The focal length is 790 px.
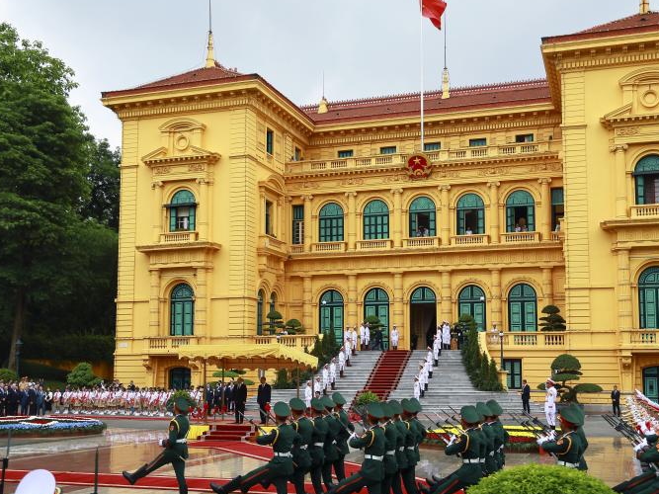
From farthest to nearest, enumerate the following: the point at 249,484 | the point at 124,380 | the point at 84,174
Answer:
the point at 84,174
the point at 124,380
the point at 249,484

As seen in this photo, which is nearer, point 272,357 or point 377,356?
point 272,357

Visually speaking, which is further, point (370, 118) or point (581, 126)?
point (370, 118)

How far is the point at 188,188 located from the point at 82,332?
13.8 meters

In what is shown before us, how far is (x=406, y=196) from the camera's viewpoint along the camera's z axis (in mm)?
42274

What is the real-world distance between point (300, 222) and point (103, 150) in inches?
854

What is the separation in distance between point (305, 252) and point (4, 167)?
16.1m

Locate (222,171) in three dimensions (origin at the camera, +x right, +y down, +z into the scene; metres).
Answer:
(-5.39, -3.81, 40.03)

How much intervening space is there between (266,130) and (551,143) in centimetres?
1475

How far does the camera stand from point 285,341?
1503 inches

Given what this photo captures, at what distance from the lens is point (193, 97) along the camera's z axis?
133 feet

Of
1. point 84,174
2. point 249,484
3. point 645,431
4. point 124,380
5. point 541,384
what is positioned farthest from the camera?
point 84,174

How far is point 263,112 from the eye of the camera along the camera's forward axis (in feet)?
135

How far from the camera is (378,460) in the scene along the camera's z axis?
1148 centimetres

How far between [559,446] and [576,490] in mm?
5165

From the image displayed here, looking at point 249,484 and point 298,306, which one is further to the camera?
point 298,306

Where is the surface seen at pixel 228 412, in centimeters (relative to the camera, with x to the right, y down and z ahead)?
(-419, 688, 3261)

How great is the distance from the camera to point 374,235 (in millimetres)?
42699

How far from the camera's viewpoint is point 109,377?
49.4m

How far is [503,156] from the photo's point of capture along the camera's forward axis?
40552mm

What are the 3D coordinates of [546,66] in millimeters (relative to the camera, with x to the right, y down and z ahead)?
(10179, -8436, 37027)

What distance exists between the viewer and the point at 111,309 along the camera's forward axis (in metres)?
49.7

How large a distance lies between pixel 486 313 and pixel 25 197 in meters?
24.9
